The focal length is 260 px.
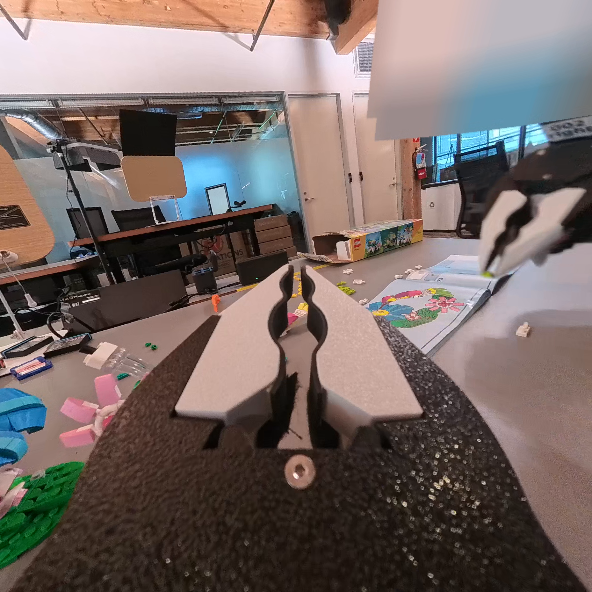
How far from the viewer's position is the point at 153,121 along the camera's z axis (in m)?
1.345

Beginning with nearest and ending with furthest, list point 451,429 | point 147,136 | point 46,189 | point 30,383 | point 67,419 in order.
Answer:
point 451,429, point 67,419, point 30,383, point 147,136, point 46,189

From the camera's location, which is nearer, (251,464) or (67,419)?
(251,464)

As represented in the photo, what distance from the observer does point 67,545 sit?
4.4 centimetres

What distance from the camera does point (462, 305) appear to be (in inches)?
12.45

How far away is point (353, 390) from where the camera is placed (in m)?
0.069

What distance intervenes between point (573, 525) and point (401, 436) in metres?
0.139

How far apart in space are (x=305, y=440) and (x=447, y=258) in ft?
1.665

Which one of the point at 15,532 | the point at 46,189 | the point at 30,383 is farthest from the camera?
the point at 46,189

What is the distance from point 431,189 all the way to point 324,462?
511.3 centimetres

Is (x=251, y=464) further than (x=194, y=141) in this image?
No

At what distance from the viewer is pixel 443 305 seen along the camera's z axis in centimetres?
32.8

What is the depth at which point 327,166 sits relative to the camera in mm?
4358

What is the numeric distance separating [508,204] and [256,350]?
0.320 m

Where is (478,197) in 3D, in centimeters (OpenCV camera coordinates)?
(140.7, -75.7, 196.1)

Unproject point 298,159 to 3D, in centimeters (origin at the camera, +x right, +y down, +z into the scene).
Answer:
(4.5, -220.7, 414.0)

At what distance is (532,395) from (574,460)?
0.051m

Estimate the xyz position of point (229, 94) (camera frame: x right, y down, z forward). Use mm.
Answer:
(-901, -2740, 3466)

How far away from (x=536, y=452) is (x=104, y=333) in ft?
1.938

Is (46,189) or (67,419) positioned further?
(46,189)

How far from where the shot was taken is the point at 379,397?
0.068m

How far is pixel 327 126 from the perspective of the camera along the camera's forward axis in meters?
4.200

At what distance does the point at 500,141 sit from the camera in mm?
1576
